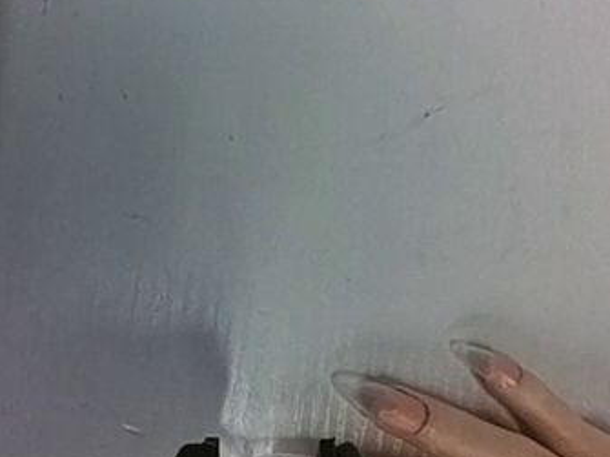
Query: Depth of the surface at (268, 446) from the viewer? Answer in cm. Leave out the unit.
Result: 13.9
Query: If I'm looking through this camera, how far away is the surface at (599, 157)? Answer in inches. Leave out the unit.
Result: 7.4
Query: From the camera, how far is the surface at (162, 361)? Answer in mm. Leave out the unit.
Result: 130
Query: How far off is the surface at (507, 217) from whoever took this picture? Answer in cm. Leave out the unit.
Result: 16.9
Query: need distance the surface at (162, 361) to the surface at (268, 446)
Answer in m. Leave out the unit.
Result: 0.033
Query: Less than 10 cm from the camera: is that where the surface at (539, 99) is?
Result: no
